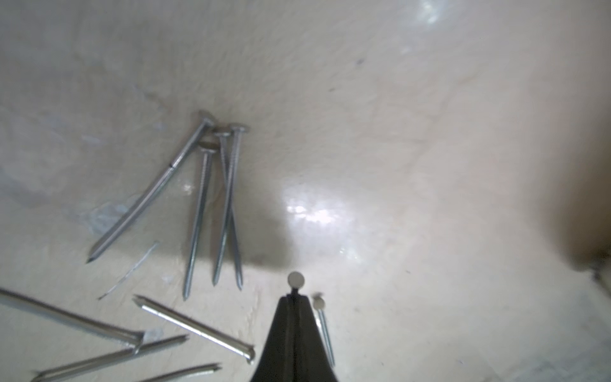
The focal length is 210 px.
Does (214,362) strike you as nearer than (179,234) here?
No

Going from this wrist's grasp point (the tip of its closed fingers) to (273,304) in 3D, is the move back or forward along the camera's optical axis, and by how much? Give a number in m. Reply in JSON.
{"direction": "forward", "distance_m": 0.018}

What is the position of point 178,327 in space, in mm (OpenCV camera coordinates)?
(-60, 66, 108)

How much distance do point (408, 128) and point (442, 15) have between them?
0.113 ft

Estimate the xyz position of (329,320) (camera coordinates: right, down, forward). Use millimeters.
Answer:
(19, 75, 129)

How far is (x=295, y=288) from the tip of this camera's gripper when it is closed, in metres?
0.008

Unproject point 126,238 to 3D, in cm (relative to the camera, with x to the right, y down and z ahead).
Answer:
(-6.6, 1.9, 8.2)

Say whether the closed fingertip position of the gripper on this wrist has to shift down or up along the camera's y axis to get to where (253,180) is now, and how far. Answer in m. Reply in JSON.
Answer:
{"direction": "up", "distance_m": 0.053}

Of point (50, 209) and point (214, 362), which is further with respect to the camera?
point (214, 362)

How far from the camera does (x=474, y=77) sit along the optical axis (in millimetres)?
81

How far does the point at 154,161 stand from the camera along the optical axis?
7.2 cm

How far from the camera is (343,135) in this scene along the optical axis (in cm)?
8.1

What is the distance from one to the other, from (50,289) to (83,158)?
0.06 meters

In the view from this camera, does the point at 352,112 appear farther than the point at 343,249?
No

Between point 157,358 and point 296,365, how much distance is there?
98mm

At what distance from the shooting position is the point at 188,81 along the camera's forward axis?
6.5cm

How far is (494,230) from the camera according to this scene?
12.1 cm

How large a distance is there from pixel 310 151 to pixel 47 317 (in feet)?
0.43

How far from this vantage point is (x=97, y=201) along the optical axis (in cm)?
7.4

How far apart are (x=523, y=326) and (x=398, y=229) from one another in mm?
187

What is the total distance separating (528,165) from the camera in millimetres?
104

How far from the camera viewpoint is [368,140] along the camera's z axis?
84 millimetres

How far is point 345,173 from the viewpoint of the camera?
0.09 m

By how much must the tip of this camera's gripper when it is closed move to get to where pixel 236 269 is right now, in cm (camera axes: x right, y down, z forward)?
(-2.9, -1.5, 0.3)

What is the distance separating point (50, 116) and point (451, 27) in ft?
0.42
